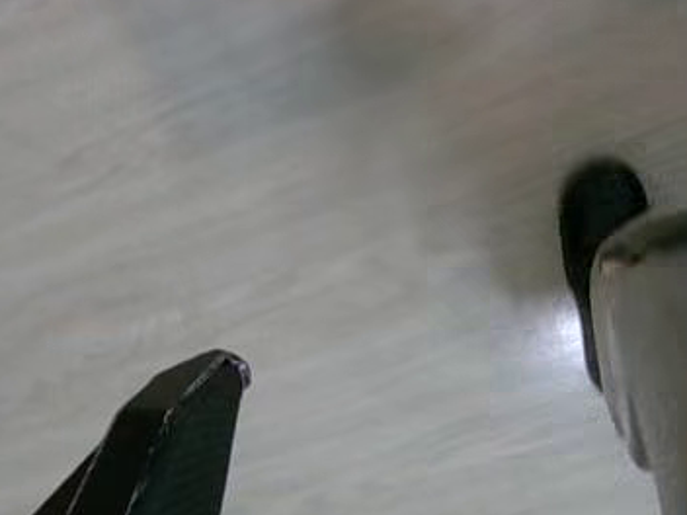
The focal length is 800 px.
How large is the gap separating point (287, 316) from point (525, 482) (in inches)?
9.64

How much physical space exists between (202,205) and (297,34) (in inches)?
6.16

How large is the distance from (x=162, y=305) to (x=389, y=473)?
23.7 centimetres

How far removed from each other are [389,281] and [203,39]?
0.238 meters

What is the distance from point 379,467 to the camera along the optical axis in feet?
2.193

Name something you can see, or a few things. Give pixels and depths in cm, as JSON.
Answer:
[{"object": "pale wood floor", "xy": [96, 143], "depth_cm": 67.0}]

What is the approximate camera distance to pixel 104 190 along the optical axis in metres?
0.675

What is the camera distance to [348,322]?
0.649 metres

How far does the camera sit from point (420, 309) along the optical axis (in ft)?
2.086

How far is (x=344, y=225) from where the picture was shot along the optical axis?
0.636 m

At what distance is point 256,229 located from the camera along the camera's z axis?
65.2 centimetres

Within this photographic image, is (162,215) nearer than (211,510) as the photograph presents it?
No

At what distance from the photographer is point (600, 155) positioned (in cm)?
57.8

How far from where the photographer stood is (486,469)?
655mm

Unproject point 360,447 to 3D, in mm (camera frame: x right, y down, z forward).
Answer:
(14, 162, 666)

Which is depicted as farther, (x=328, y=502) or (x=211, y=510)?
(x=328, y=502)

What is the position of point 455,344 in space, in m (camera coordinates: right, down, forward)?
(0.091, 0.071, 0.635)
